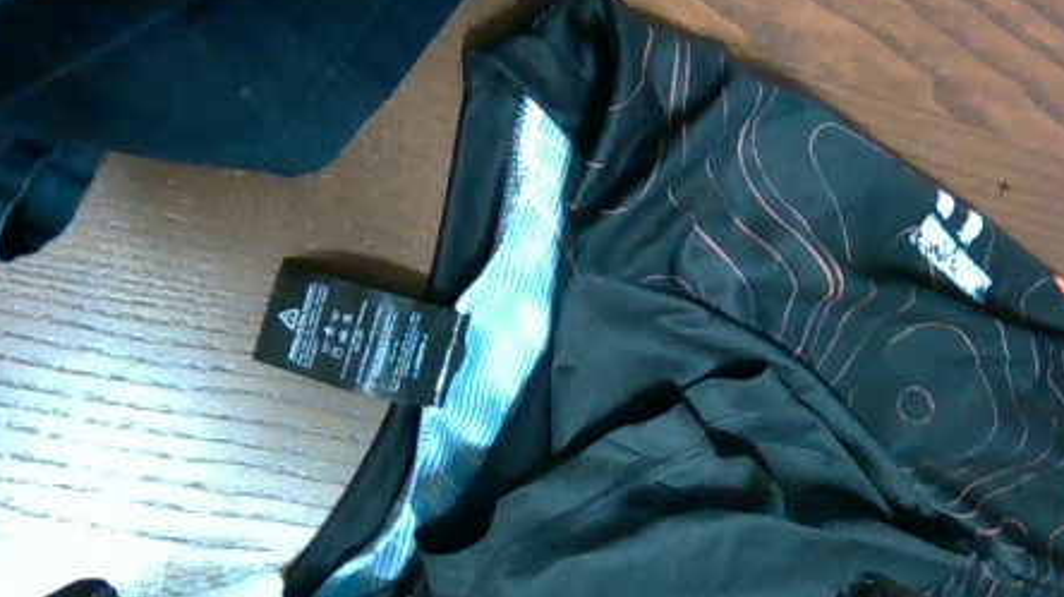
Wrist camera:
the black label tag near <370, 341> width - 2.8 cm
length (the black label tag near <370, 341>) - 5.5 cm
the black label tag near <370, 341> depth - 22.0 cm
